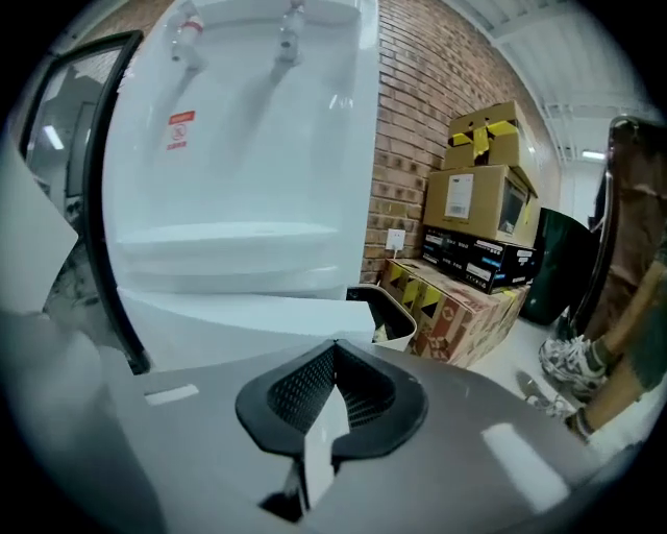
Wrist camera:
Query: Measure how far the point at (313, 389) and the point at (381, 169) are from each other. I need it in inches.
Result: Around 25.1 in, point to point.
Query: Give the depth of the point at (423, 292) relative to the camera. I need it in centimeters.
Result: It's roughly 42.7 cm from the lens.
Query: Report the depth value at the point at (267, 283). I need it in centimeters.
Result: Around 12.9 cm.
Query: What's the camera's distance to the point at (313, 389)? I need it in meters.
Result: 0.079 m or so.
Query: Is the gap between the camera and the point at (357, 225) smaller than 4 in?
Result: No.
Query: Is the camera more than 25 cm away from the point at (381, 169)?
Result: Yes.
